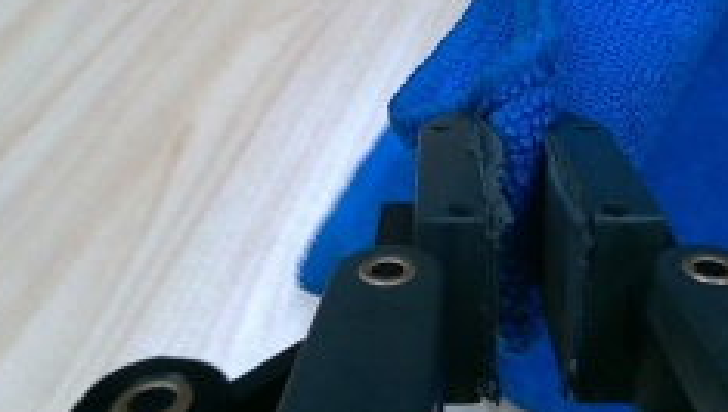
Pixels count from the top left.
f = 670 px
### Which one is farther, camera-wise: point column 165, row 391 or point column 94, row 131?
I'd go with point column 94, row 131.

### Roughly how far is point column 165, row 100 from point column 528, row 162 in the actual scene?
Around 167 mm, point to point.

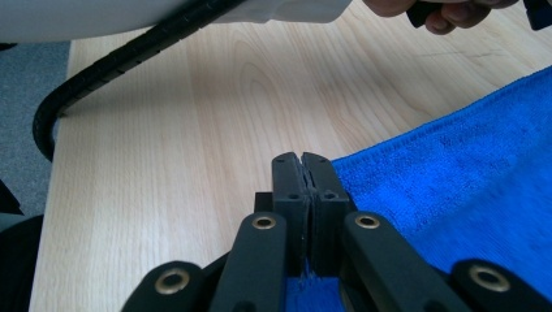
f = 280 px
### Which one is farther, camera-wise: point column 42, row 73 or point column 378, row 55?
I'd go with point column 42, row 73.

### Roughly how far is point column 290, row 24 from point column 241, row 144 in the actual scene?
Around 151 mm, point to point.

